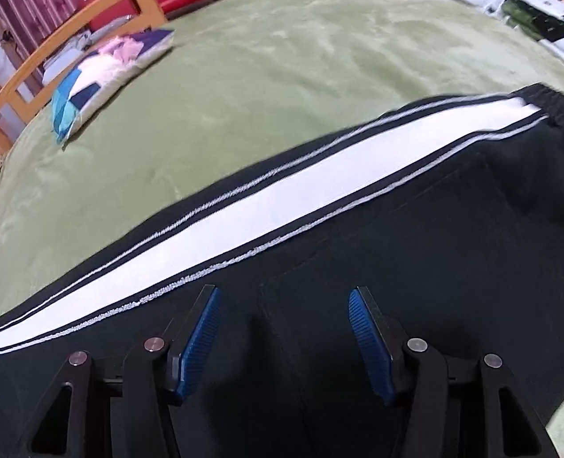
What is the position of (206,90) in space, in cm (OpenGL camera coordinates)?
(-10.7, 19.6, -34.4)

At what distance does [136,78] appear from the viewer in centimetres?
48.0

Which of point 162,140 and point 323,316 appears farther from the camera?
point 162,140

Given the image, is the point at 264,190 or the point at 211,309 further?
the point at 264,190

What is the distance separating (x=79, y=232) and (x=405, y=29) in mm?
563

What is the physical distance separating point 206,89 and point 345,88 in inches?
7.93

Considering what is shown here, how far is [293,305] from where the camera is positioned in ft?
0.485

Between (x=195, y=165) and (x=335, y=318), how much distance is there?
202mm

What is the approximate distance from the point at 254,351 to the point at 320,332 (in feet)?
0.126

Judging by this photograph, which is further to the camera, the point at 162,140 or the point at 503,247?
the point at 162,140

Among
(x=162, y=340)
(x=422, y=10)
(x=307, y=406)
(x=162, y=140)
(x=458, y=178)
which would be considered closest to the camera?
(x=162, y=340)

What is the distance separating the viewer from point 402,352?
73 mm

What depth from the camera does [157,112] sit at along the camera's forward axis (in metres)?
0.354

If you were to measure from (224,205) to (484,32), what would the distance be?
555 mm

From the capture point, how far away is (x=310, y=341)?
0.137 m

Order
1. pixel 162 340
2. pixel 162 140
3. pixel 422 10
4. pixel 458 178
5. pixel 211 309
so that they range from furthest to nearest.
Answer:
pixel 422 10, pixel 162 140, pixel 458 178, pixel 211 309, pixel 162 340

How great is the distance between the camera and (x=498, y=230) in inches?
5.04

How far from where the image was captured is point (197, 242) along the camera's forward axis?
175 mm

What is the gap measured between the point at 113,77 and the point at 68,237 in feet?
1.242

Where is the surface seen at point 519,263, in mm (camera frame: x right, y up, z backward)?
(141, -22, -116)

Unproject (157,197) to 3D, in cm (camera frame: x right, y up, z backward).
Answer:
(-12.5, 3.1, -25.5)

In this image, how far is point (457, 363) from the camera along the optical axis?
67 mm

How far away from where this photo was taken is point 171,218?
0.189 m
